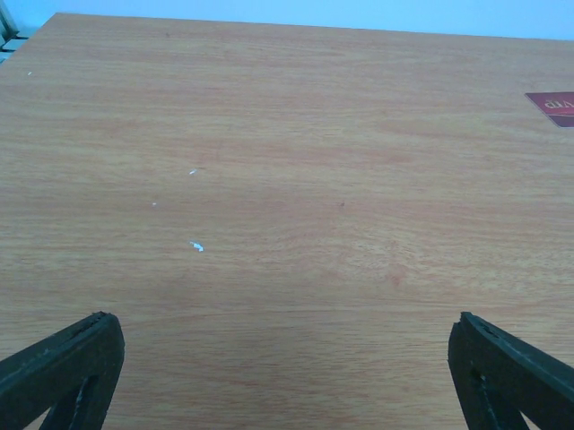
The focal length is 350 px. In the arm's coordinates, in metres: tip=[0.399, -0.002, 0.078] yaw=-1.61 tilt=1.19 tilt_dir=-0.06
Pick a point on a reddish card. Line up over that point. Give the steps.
Reddish card: at (557, 105)
Going straight down, the gripper lands at: (275, 405)
Gap right in the picture ≈ 0.249 m
Gap up in the picture ≈ 0.254 m
Picture right, in the arm's axes = (cos(yaw), sin(yaw)) = (cos(-1.61), sin(-1.61)) = (-0.039, -0.999)
Picture up, in the arm's axes = (-sin(yaw), cos(yaw)) = (0.999, -0.039)
Move = gap right × picture right + gap up × picture up = 0.249 × (-0.039, -0.999) + 0.254 × (0.999, -0.039) = (0.244, -0.259) m
New position = tip + move = (0.399, -0.002) + (0.244, -0.259) = (0.643, -0.261) m
Distance to move = √(0.244² + (-0.259)²) = 0.356 m
Lined up already (within 0.02 m)? 0.356 ≥ 0.02, so no
